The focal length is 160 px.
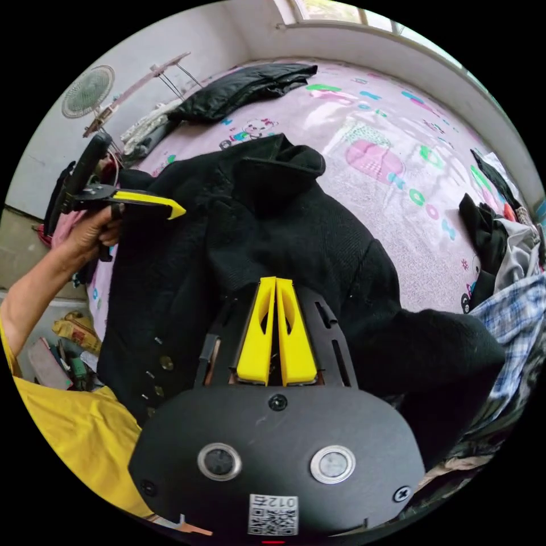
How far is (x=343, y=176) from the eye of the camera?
24.9cm

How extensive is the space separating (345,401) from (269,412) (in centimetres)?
2.7

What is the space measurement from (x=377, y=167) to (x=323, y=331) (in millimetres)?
353

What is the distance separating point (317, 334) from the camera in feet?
0.247

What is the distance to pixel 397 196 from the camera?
0.223 m

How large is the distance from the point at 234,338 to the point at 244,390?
2.8 centimetres

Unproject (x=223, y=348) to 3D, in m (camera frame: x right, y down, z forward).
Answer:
(-0.023, 0.032, 0.067)

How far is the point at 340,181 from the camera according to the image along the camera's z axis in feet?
0.815

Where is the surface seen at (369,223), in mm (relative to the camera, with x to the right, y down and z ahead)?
(158, -91, 228)

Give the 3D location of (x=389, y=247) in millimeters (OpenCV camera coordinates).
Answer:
(187, -51, 218)

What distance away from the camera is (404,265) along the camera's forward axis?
0.208 meters

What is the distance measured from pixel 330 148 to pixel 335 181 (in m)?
0.100

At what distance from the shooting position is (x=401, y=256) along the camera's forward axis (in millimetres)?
211

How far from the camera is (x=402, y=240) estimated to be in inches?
8.39

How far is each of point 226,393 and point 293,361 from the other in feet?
0.102

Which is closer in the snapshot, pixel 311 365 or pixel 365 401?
pixel 365 401

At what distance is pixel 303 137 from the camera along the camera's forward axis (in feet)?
0.926

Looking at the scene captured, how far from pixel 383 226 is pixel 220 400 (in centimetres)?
29.8

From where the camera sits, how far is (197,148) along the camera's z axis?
1.189 ft
